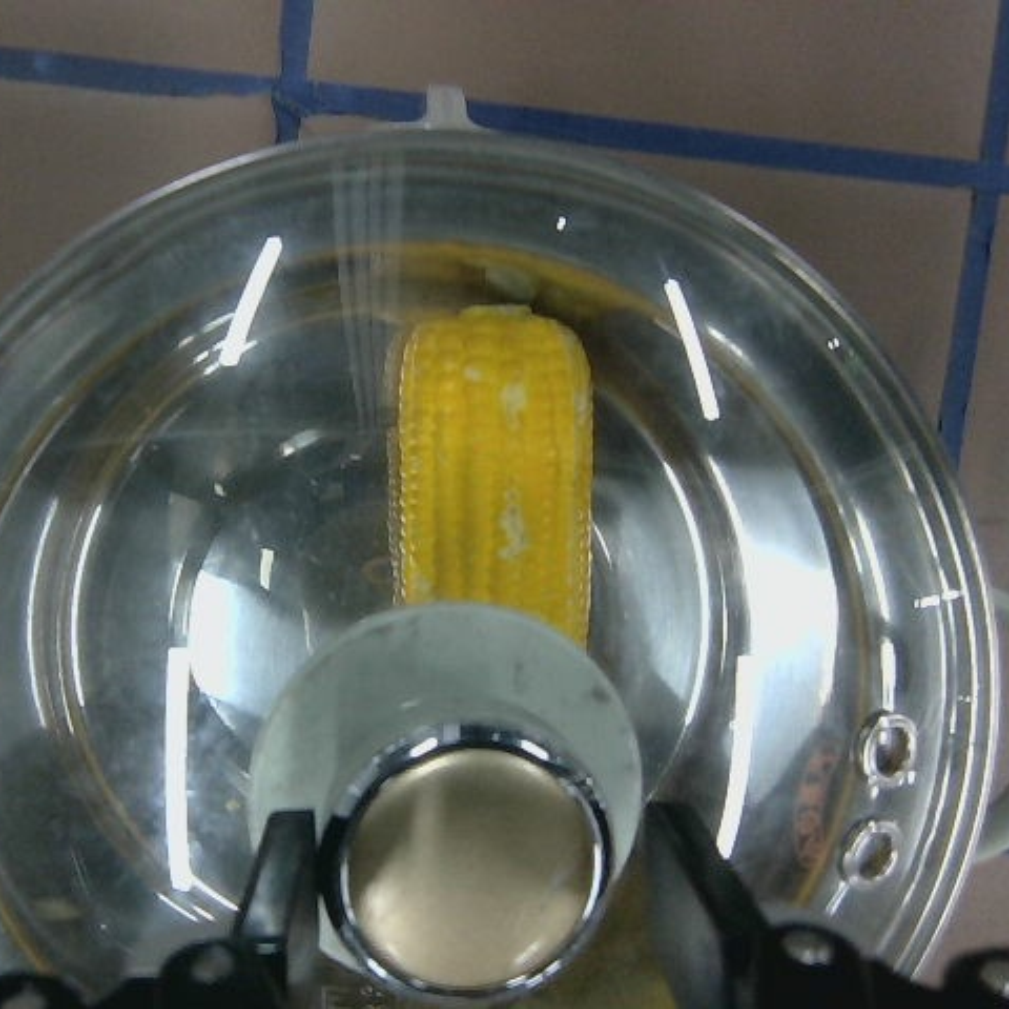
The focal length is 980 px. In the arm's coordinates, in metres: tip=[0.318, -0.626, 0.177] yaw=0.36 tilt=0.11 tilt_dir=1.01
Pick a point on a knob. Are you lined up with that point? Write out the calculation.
Knob: at (463, 886)
Spot straight below the gripper: (482, 856)
Offset right in the picture: about -0.004 m
Offset up in the picture: about 0.000 m
Picture right, in the arm's axes = (cos(yaw), sin(yaw)) = (cos(0.36), sin(0.36)) = (0.936, 0.352)
Picture up, in the arm's axes = (-sin(yaw), cos(yaw)) = (-0.352, 0.936)
Move = offset right * picture right + offset up * picture up = -0.004 * (0.936, 0.352) + 0.000 * (-0.352, 0.936) = (-0.004, -0.001) m
Goal = tip + move = (0.318, -0.626) + (-0.004, -0.001) = (0.314, -0.627) m
Length of the move = sqrt((-0.004)^2 + (-0.001)^2) = 0.004 m
Lined up (within 0.02 m)? 0.004 < 0.02, so yes
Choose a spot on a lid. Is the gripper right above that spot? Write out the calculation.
Lid: at (49, 631)
Spot straight below the gripper: (482, 856)
Offset right in the picture: about -0.090 m
Offset up in the picture: about 0.027 m
Picture right, in the arm's axes = (cos(yaw), sin(yaw)) = (cos(0.36), sin(0.36)) = (0.936, 0.352)
Picture up, in the arm's axes = (-sin(yaw), cos(yaw)) = (-0.352, 0.936)
Move = offset right * picture right + offset up * picture up = -0.090 * (0.936, 0.352) + 0.027 * (-0.352, 0.936) = (-0.094, -0.006) m
Goal = tip + move = (0.318, -0.626) + (-0.094, -0.006) = (0.224, -0.632) m
Length of the move = sqrt((-0.094)^2 + (-0.006)^2) = 0.094 m
Lined up (within 0.02 m)? 0.094 >= 0.02, so no
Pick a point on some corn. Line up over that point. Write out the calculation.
Corn: at (497, 482)
Spot straight below the gripper: (482, 856)
Offset right in the picture: about 0.018 m
Offset up in the picture: about 0.059 m
Picture right, in the arm's axes = (cos(yaw), sin(yaw)) = (cos(0.36), sin(0.36)) = (0.936, 0.352)
Picture up, in the arm's axes = (-sin(yaw), cos(yaw)) = (-0.352, 0.936)
Move = offset right * picture right + offset up * picture up = 0.018 * (0.936, 0.352) + 0.059 * (-0.352, 0.936) = (-0.004, 0.062) m
Goal = tip + move = (0.318, -0.626) + (-0.004, 0.062) = (0.314, -0.564) m
Length of the move = sqrt((-0.004)^2 + 0.062^2) = 0.062 m
Lined up before moving (within 0.02 m)? 0.062 >= 0.02, so no
